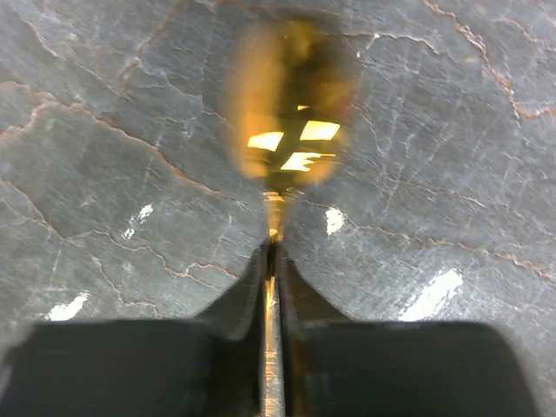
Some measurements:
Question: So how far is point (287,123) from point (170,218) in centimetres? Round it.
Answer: 6cm

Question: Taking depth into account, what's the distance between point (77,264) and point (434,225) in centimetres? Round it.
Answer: 16cm

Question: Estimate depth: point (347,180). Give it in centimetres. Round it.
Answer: 15cm

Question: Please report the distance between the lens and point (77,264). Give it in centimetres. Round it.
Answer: 16cm

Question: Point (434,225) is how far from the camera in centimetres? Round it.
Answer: 15cm

